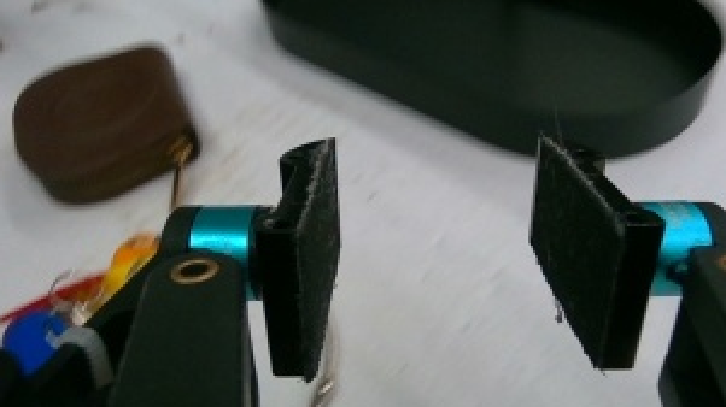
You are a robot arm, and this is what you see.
Can I get the width of the brown zip pouch at (102, 126)? (in millimeters) No need to be exact. Digits only.
81
I need the actual distance from the black oval tray at (524, 42) to the brown zip pouch at (102, 126), not the on-screen one. (in millimeters) No need to be exact. Digits only.
242
Need to know the nearer one: the brown zip pouch at (102, 126) or the black oval tray at (524, 42).
brown zip pouch
